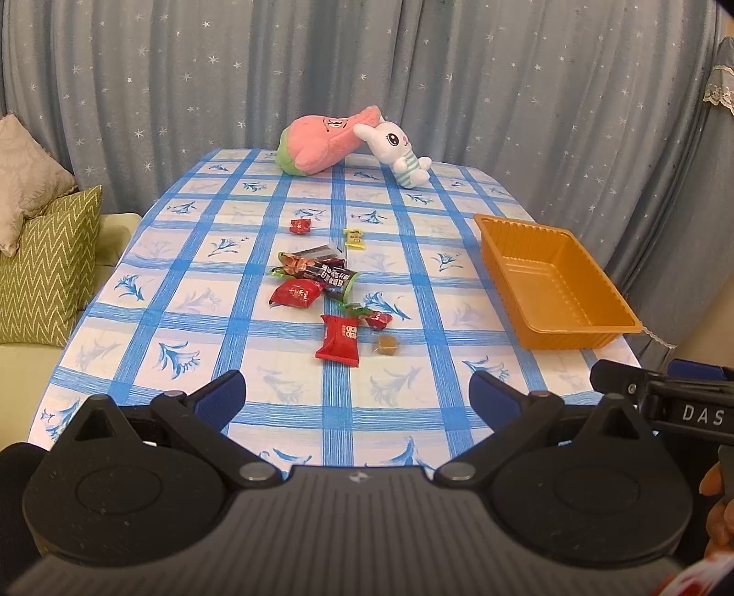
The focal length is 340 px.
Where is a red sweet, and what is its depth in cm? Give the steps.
Location: (340, 338)
Opposite edges: (336, 361), (342, 317)
Size in pixels = √((342 - 336)² + (361 - 317)²) = 44 px
True size ≈ 5.0 cm
Depth = focal length × true size / size in pixels = 340 × 5.0 / 44 = 38.6 cm
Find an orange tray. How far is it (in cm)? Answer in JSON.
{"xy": [559, 299], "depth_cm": 49.4}
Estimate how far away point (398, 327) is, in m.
0.41
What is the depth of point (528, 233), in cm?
54.9
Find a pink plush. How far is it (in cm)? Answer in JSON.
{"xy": [314, 141], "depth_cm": 65.7}
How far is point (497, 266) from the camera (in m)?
0.48
